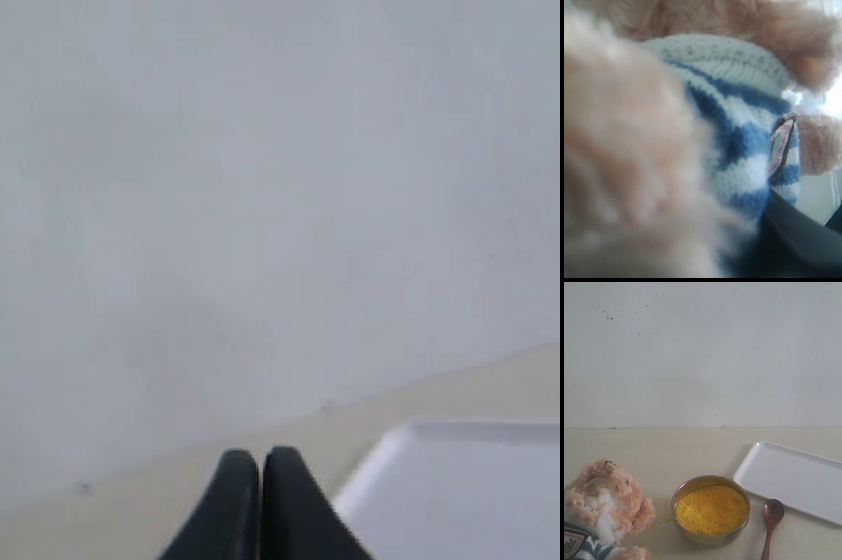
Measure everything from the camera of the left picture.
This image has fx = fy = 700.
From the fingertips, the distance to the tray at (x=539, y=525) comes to 15.7 inches.
